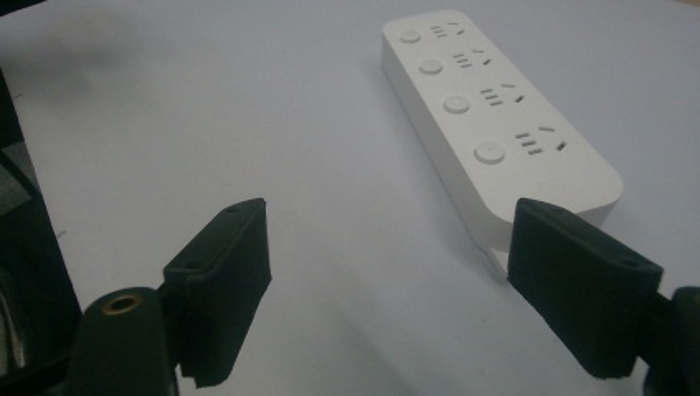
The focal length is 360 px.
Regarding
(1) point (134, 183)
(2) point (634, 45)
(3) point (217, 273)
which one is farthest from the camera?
(2) point (634, 45)

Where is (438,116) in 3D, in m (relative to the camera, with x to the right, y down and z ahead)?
(0.051, -0.046, 0.204)

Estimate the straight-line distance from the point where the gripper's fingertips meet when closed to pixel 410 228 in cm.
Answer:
8.8

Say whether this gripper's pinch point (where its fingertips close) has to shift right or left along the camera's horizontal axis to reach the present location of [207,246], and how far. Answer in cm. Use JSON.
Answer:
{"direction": "left", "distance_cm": 3.8}

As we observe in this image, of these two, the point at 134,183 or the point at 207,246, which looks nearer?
the point at 207,246

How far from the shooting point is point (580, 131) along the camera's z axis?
23.1 centimetres

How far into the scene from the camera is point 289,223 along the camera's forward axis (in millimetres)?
205

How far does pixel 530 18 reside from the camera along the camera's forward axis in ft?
1.069

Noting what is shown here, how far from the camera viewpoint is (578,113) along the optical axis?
24.2 centimetres

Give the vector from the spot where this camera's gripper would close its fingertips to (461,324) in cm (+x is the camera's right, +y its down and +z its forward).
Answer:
(4.2, 5.1, 5.0)

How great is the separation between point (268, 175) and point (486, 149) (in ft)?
0.429

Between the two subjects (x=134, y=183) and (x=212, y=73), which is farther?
(x=212, y=73)

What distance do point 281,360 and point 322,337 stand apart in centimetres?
2.0

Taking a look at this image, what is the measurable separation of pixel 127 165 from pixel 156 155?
0.063 feet

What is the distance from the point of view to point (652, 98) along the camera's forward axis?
0.804 ft

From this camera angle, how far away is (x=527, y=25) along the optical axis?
0.319 m

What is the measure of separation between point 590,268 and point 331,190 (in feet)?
0.526

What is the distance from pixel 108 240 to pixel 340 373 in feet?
0.512

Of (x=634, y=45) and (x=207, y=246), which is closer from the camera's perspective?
(x=207, y=246)

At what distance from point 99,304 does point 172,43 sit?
36.2 cm

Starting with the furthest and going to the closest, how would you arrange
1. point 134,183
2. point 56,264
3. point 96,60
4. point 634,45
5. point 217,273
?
point 96,60, point 634,45, point 134,183, point 56,264, point 217,273

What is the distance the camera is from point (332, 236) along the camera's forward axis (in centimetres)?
19.7

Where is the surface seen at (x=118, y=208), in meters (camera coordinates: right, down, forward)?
(-0.145, 0.007, 0.223)

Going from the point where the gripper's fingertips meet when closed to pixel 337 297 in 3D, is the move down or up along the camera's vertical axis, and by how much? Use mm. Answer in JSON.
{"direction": "down", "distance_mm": 42}

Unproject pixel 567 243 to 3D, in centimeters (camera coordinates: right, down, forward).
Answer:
(4.6, 1.0, 7.6)

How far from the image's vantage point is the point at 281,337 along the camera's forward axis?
0.542 ft

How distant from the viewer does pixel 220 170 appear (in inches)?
9.30
